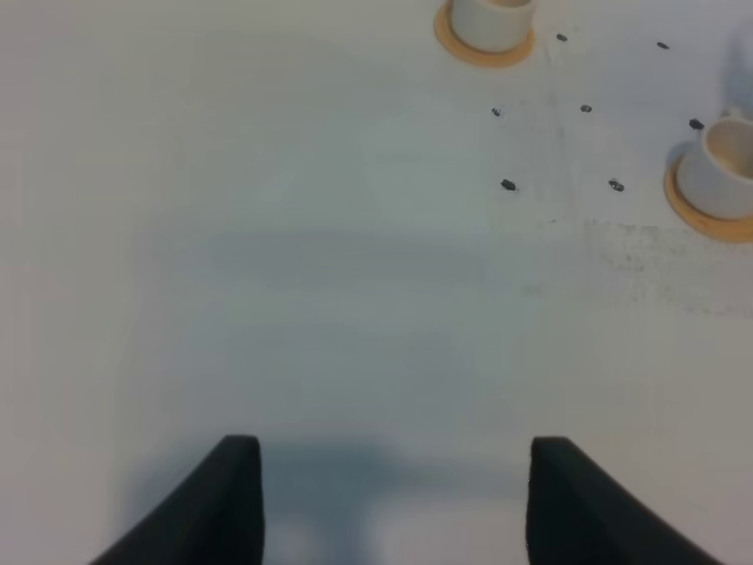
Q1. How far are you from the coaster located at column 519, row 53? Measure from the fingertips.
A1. 42 centimetres

